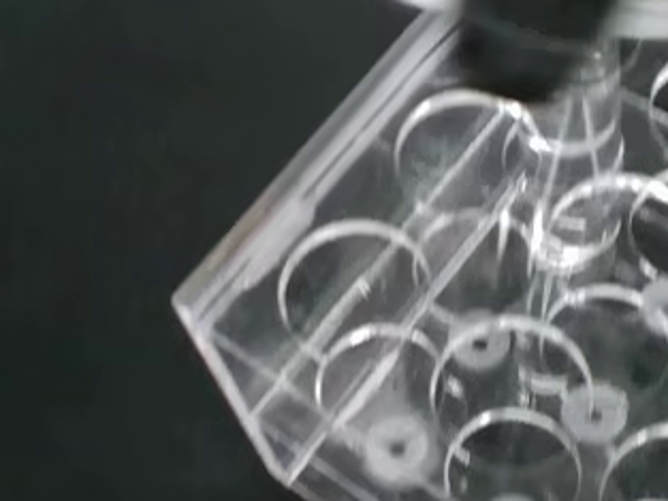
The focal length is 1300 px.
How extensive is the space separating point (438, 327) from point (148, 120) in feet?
0.251

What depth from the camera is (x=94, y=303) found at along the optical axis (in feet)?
0.811

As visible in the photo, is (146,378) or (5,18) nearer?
(146,378)

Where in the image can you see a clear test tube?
(573,141)

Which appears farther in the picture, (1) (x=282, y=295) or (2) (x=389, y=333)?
(2) (x=389, y=333)

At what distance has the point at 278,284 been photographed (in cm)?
17.2

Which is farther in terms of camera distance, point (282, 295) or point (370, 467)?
point (370, 467)

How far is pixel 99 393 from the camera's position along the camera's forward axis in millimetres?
239

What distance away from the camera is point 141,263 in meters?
0.250

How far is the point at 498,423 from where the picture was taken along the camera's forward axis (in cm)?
22.3

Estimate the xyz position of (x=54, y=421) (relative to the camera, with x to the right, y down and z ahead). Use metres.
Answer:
(-0.050, 0.031, 0.237)

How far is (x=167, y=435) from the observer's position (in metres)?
0.234

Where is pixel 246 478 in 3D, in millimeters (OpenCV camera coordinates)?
(-15, 40, 228)

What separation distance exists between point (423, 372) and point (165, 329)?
50 mm

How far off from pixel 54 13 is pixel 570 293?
12.6 cm

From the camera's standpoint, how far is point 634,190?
0.236m

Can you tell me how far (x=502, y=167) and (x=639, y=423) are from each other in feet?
0.163

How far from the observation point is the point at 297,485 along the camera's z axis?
0.740ft
